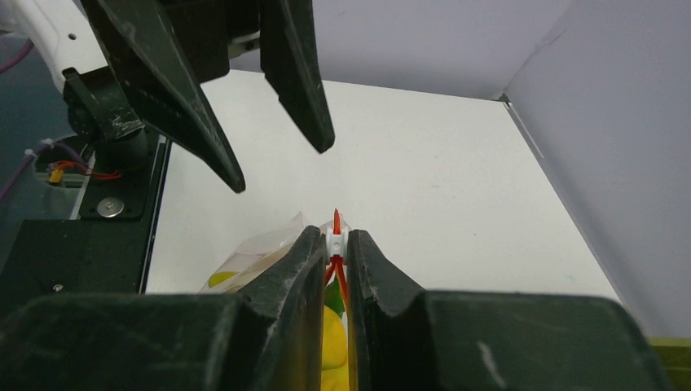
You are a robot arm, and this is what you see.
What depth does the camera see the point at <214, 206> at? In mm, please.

487 millimetres

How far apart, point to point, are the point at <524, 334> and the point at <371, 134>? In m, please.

0.637 metres

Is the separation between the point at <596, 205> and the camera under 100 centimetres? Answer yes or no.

Yes

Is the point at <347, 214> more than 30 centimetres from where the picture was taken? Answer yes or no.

Yes

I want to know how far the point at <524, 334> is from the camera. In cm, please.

3.1 centimetres

